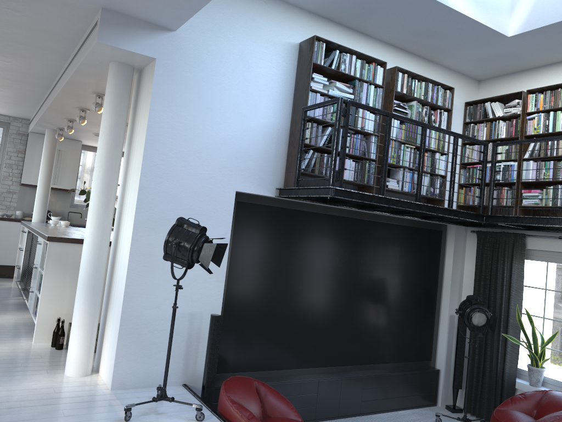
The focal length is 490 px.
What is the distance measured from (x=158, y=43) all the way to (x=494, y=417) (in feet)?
16.8

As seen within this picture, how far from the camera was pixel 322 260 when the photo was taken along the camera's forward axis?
221 inches

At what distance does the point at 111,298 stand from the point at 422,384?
416cm

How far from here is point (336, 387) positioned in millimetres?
5621

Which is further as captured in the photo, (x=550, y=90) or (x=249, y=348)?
(x=550, y=90)

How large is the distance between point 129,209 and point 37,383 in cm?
169

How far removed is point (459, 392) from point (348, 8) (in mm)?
5135

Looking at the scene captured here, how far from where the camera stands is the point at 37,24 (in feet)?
15.8

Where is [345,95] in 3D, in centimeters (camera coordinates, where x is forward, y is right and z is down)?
(530, 70, -105)

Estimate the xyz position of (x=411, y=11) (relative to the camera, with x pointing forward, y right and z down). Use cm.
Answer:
(514, 138, -190)

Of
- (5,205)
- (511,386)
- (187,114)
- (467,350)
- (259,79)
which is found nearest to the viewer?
(187,114)

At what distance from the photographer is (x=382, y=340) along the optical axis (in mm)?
6100

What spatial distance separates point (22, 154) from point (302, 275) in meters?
7.73

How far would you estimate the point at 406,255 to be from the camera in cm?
634

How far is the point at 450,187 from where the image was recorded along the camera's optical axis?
17.3 feet

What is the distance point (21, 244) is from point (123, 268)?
18.5 feet

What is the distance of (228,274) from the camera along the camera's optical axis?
16.4 ft

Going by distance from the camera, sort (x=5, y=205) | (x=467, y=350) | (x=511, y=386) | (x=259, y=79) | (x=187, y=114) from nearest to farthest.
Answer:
(x=187, y=114) → (x=259, y=79) → (x=511, y=386) → (x=467, y=350) → (x=5, y=205)

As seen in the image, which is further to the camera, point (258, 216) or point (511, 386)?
point (511, 386)

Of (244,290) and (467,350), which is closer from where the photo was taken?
(244,290)

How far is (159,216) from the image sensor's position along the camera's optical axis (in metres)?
4.50

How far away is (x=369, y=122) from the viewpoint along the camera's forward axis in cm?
549

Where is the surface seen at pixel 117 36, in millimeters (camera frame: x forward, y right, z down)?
(4322, -1451, -1375)
